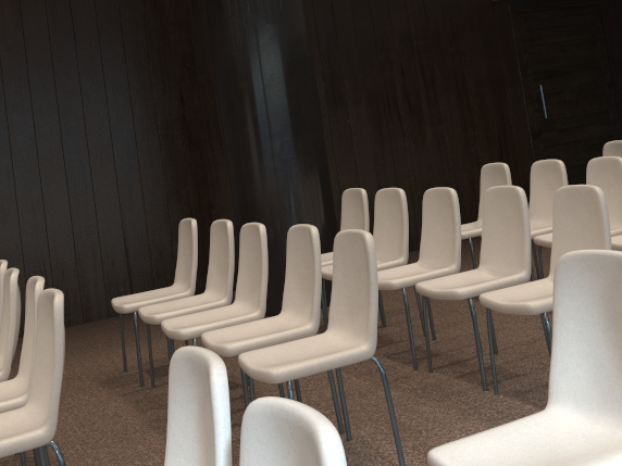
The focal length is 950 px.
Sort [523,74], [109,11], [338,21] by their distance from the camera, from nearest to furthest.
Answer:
[109,11], [338,21], [523,74]

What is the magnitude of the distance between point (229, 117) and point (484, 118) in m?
3.66

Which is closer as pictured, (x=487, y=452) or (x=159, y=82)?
(x=487, y=452)

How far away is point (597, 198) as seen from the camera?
14.2ft

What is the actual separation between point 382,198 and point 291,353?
2421 mm

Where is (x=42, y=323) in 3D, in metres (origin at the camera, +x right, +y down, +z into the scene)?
(-1.00, 0.32, 3.72)

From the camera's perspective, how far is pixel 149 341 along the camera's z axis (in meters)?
5.80

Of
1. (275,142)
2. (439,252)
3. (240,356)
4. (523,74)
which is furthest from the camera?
(523,74)

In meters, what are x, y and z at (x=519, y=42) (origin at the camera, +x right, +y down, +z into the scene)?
(2.29, -2.06, 10.24)

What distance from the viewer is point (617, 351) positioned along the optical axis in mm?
2595

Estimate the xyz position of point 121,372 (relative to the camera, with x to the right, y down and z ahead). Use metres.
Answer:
(-1.20, 0.86, 6.40)

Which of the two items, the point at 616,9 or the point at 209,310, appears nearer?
the point at 209,310

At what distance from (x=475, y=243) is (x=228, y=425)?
25.8 feet

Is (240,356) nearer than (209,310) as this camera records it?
Yes

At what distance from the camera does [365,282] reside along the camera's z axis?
4005mm

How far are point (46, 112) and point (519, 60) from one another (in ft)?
16.6

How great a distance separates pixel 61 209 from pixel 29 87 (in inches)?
42.7

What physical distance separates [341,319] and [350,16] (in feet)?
19.1

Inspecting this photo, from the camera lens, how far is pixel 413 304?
278 inches

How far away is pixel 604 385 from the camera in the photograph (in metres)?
2.63

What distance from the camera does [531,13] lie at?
1033cm

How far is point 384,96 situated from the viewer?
960 centimetres

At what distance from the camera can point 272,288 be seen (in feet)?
24.4
